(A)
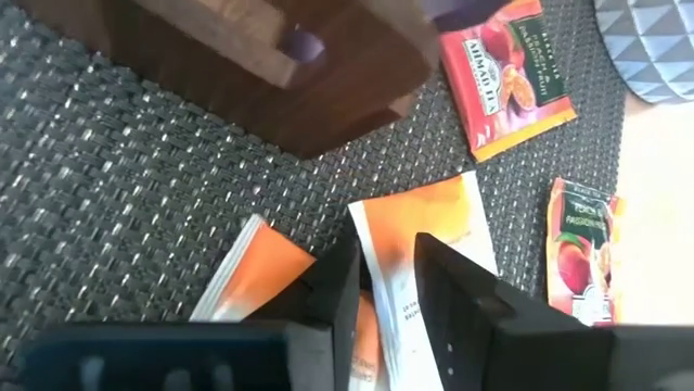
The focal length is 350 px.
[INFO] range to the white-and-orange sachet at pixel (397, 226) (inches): 4.5
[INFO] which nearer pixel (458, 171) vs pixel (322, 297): pixel (322, 297)
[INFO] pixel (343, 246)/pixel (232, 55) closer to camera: pixel (232, 55)
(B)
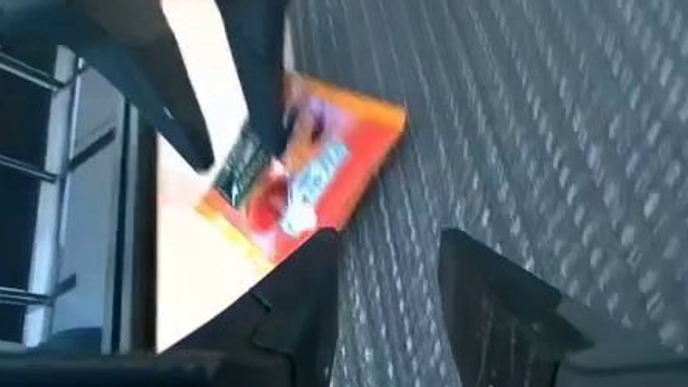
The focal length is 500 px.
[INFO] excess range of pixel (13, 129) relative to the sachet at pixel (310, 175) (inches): 72.3
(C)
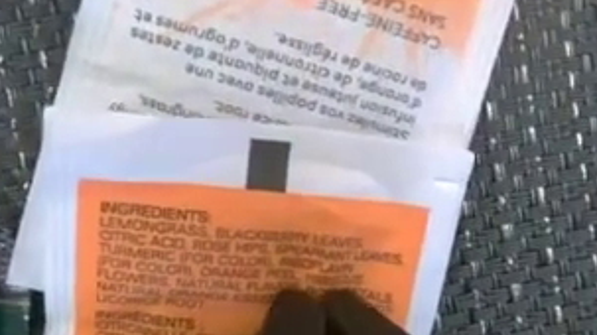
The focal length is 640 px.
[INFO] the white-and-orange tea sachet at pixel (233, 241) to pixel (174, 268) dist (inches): 0.4
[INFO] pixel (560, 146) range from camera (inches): 4.1
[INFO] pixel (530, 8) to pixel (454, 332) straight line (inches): 2.1
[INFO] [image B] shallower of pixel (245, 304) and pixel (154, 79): pixel (245, 304)
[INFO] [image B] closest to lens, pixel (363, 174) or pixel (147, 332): pixel (363, 174)
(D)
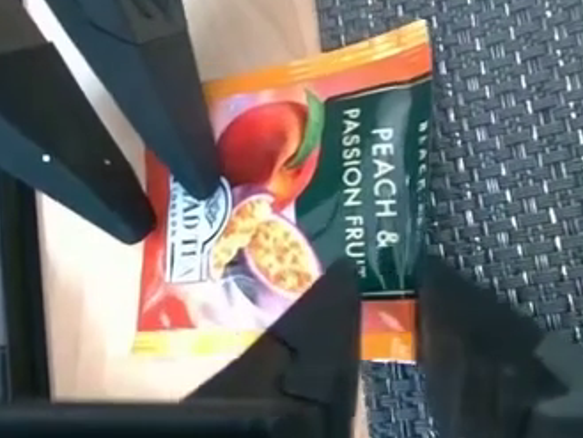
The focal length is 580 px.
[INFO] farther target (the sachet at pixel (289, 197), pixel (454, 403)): sachet at pixel (289, 197)
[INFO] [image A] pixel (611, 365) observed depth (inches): 1.4
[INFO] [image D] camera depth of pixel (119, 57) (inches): 5.0
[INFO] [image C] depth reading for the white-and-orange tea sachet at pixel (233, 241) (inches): 3.9
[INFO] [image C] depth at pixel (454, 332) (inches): 4.1
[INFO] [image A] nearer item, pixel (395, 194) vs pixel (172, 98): pixel (172, 98)
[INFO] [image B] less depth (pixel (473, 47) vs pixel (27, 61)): pixel (473, 47)
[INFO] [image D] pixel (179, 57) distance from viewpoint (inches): 5.0
